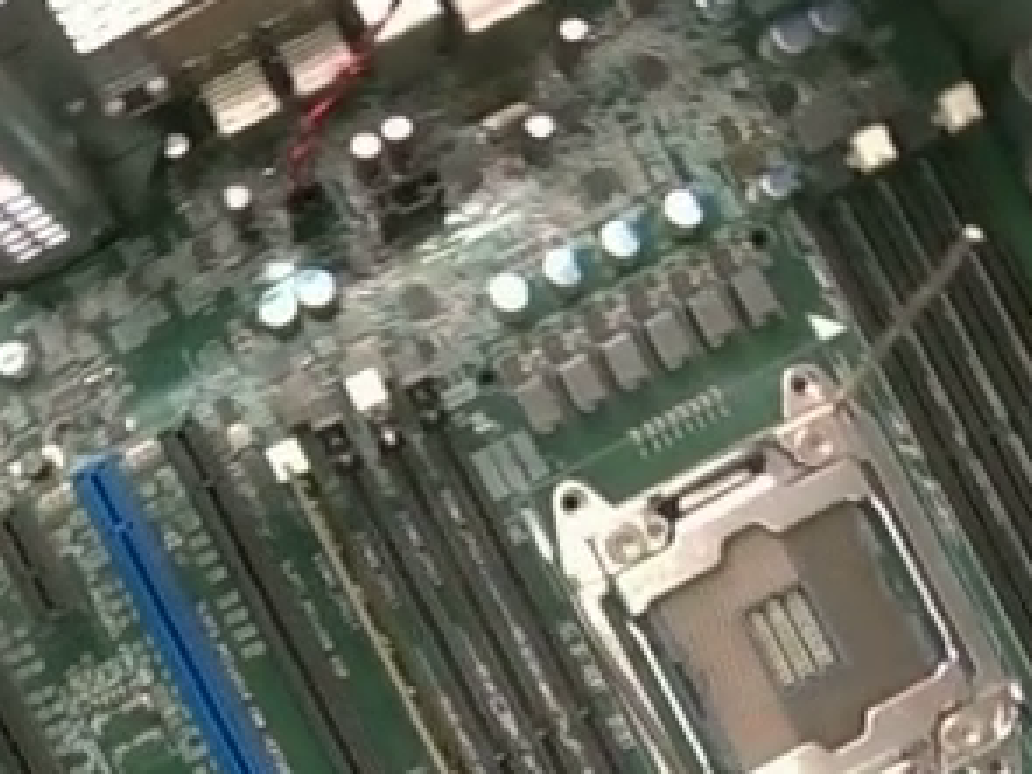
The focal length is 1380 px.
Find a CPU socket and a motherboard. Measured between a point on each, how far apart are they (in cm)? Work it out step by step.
CPU socket: pixel (785, 625), depth ≈ 29.7 cm
Motherboard: pixel (582, 541), depth ≈ 29.6 cm
Offset across the image ≈ 4.7 cm
Depth offset = 29.7 - 29.6 = 0.1 cm
Total distance = √(offset across the image² + depth offset²) = √(4.7² + 0.1²) = 4.7 cm
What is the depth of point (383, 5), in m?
0.270
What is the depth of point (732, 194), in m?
0.298
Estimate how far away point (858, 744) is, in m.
0.293
